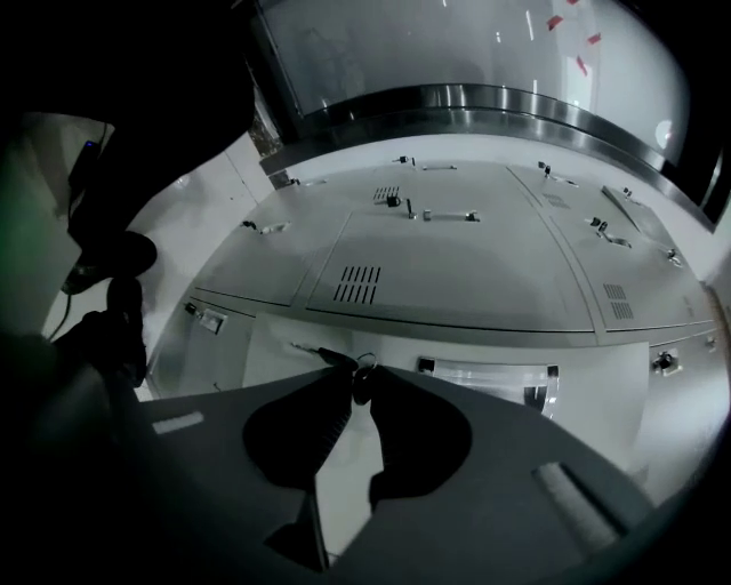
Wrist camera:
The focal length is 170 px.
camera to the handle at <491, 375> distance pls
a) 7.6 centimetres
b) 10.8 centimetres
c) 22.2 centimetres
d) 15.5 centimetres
d
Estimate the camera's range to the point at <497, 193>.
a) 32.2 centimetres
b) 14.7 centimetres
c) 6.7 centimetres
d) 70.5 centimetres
a
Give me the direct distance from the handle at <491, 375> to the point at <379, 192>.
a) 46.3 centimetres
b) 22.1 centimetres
a
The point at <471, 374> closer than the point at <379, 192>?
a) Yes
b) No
a
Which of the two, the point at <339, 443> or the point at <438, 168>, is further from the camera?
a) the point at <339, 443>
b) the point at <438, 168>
b
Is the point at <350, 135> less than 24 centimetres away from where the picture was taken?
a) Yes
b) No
b
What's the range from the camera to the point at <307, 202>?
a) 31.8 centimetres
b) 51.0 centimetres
b
